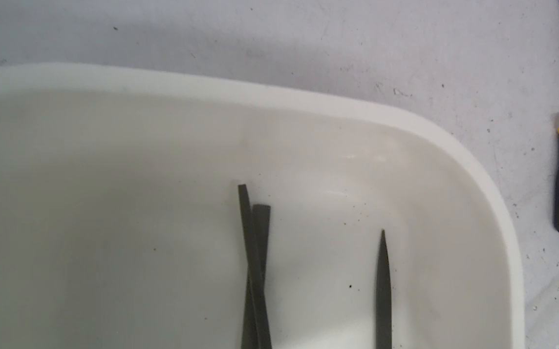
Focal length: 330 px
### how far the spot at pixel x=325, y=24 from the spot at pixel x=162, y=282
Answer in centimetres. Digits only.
12.8

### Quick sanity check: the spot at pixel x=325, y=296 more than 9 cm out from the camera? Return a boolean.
True

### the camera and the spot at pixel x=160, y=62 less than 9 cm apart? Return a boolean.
False

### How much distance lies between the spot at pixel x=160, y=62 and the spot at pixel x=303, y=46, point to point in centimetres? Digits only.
6.0

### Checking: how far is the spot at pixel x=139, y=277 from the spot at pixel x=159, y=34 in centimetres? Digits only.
9.2

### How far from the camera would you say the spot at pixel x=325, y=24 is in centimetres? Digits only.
16.1

